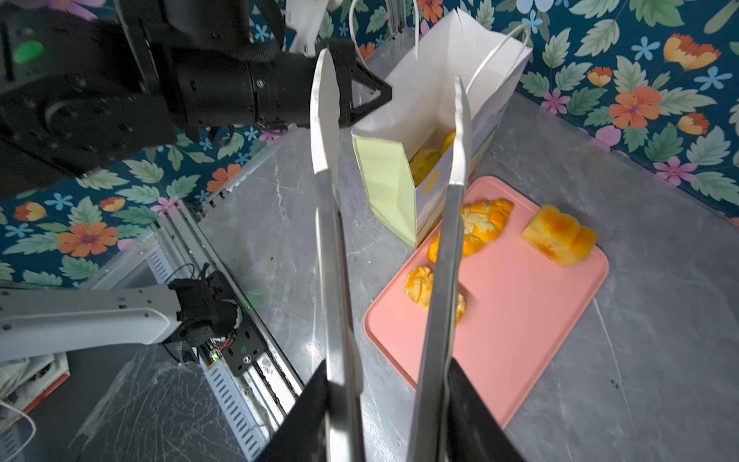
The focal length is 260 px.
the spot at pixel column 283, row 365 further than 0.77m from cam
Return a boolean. False
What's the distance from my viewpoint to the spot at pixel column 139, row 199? 0.568m.
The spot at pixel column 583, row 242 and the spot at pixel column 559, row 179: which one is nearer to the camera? The spot at pixel column 583, row 242.
